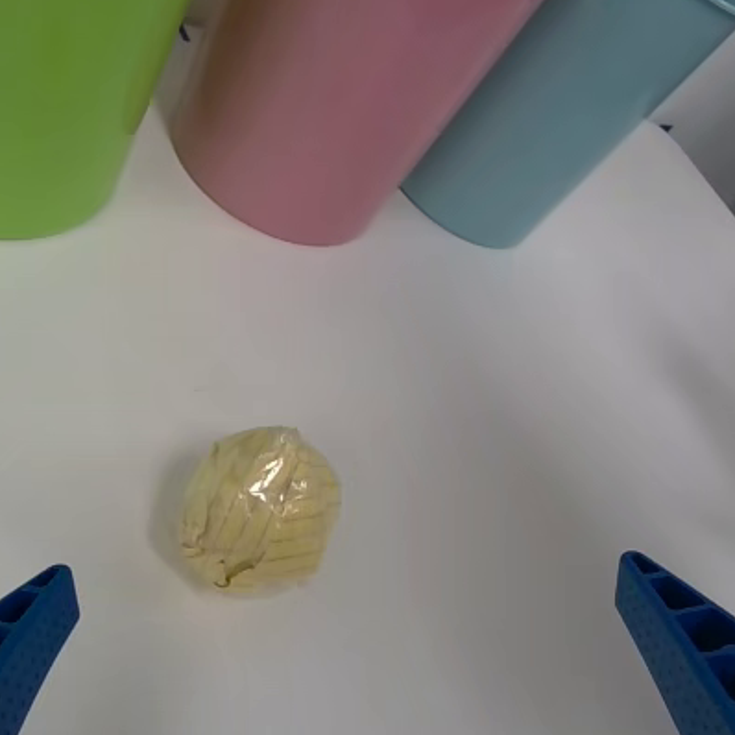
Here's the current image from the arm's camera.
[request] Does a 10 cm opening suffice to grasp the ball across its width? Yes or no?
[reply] Yes.
